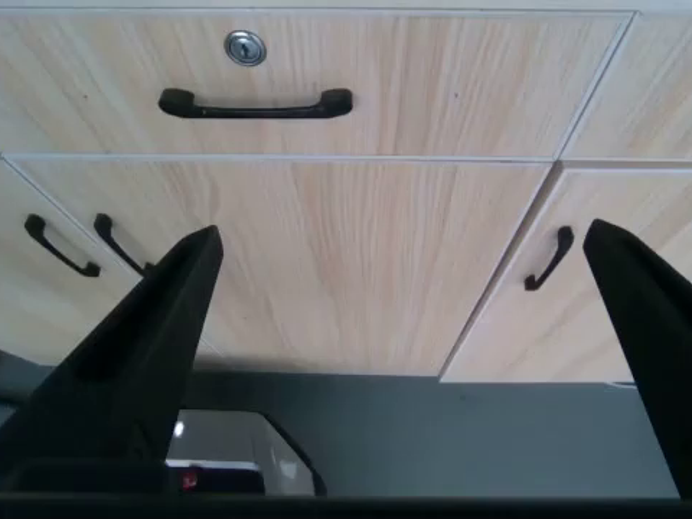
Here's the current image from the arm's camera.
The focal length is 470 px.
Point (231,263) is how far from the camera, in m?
0.542 m

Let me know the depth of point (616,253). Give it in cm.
10.2 cm

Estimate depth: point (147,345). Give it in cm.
8.5 cm

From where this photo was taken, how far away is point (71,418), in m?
0.071 m

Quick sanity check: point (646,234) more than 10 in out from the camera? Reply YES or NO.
YES

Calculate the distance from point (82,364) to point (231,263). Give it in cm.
47.0 cm

